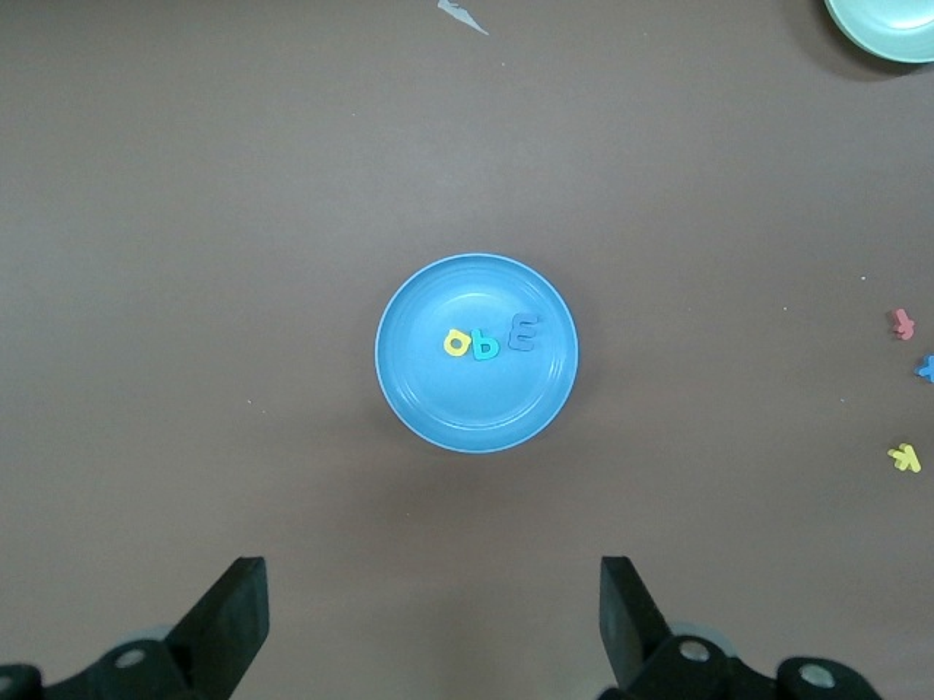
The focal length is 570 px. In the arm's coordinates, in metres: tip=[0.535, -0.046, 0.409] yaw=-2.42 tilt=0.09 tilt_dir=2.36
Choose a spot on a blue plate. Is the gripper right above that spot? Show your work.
Blue plate: at (475, 336)
Spot straight below the gripper: (458, 344)
Gap right in the image ≈ 0.016 m
Gap up in the image ≈ 0.007 m
Image right, in the arm's axes = (cos(yaw), sin(yaw)) = (cos(-2.42), sin(-2.42)) = (-0.751, -0.661)
Image up, in the arm's axes = (-sin(yaw), cos(yaw)) = (0.661, -0.751)
Move = gap right × image right + gap up × image up = 0.016 × (-0.751, -0.661) + 0.007 × (0.661, -0.751) = (-0.007, -0.016) m
Target = tip + move = (0.535, -0.046) + (-0.007, -0.016) = (0.528, -0.062) m
Length of the move = √((-0.007)² + (-0.016)²) = 0.017 m
Lined up (within 0.02 m)? 0.017 < 0.02, so yes
